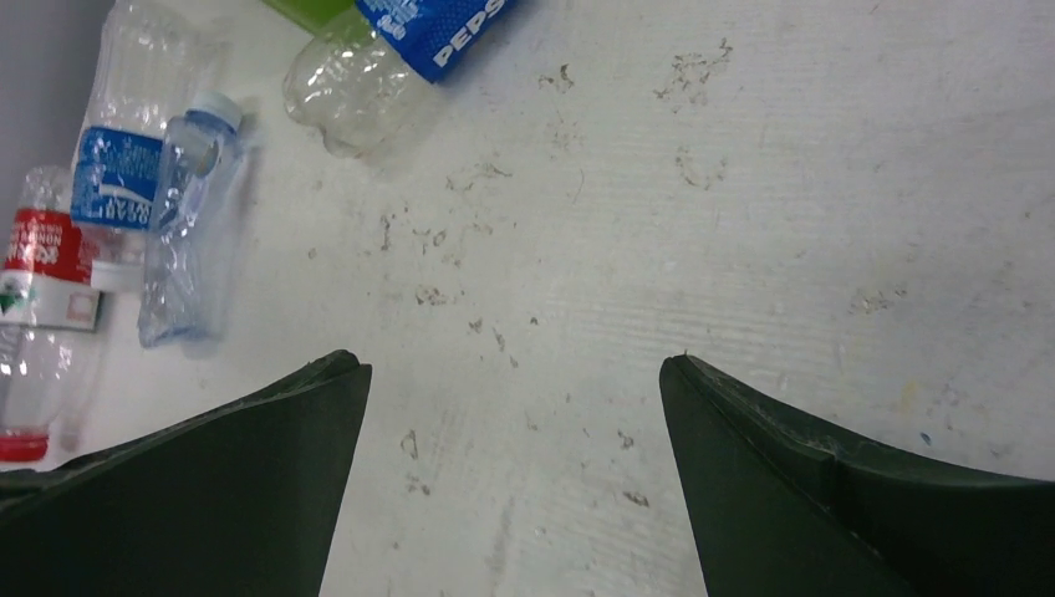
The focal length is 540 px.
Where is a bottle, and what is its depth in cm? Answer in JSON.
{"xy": [192, 243], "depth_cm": 36.3}
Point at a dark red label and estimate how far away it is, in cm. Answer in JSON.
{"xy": [49, 249], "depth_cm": 40.8}
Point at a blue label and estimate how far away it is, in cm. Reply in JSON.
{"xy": [118, 156], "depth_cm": 37.7}
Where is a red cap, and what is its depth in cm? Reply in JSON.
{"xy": [27, 447], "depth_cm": 40.8}
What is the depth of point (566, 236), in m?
0.264
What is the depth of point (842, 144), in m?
0.215
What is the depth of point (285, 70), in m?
0.391
